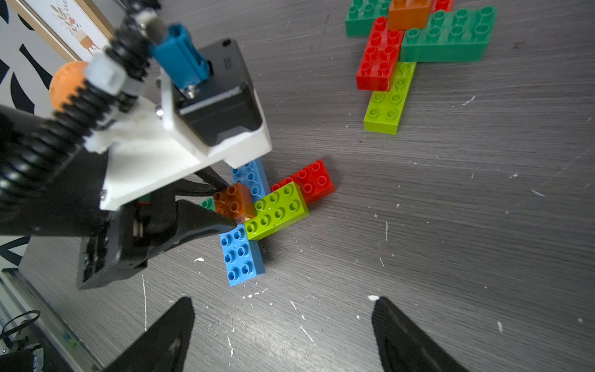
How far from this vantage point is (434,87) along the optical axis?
8.21 inches

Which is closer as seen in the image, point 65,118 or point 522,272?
point 65,118

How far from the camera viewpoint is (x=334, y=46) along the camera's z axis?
0.893 ft

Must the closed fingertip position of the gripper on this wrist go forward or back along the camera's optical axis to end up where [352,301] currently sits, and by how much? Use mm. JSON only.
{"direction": "forward", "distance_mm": 96}

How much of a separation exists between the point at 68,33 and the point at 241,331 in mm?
651

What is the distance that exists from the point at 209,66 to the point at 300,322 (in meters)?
0.21

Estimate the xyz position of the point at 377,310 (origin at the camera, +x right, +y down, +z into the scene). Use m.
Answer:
(0.040, 0.051, 0.092)

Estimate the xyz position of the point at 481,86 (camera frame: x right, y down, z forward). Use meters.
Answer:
(0.180, -0.087, 0.192)

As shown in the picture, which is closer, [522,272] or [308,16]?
[522,272]

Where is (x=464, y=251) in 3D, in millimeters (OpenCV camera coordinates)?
(144, 48, 168)

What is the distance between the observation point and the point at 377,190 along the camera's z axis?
20.6 centimetres

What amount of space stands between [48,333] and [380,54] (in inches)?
26.21

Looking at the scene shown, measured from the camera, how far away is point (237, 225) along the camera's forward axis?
20.5cm

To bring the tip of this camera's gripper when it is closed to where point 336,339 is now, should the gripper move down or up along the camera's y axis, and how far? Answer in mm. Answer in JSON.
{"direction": "down", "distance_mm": 78}

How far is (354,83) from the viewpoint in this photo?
24.7 cm

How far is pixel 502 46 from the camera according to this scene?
0.19m

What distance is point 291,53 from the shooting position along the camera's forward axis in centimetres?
30.1

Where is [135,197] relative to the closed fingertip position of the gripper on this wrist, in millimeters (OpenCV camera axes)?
(-79, -46, 13)

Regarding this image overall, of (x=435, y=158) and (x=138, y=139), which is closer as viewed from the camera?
(x=138, y=139)

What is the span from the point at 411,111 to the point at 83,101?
0.25 meters

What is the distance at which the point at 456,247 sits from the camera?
0.560 feet

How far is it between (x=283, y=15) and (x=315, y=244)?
13.04 inches

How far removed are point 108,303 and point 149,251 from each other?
1.040 feet

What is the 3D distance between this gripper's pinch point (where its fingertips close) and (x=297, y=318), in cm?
13.3

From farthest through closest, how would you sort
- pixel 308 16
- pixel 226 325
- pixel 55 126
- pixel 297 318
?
pixel 308 16 → pixel 226 325 → pixel 297 318 → pixel 55 126

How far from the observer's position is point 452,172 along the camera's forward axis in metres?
0.18

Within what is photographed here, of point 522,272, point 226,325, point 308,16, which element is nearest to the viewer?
point 522,272
